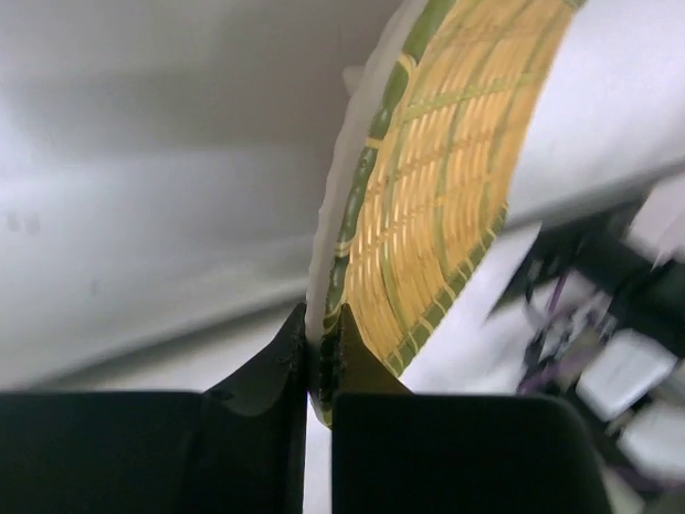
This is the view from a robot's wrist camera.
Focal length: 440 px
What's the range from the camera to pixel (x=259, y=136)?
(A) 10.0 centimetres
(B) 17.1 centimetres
B
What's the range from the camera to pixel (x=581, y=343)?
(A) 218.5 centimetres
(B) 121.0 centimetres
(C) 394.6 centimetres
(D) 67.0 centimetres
D
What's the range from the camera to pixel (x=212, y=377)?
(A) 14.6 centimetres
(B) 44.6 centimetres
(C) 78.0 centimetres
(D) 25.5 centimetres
D
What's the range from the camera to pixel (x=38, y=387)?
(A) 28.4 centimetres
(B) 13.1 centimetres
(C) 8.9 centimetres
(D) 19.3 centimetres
D
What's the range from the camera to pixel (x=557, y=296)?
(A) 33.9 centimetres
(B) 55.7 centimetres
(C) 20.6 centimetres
B
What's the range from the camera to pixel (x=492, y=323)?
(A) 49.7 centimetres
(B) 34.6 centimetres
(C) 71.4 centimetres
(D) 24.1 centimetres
A
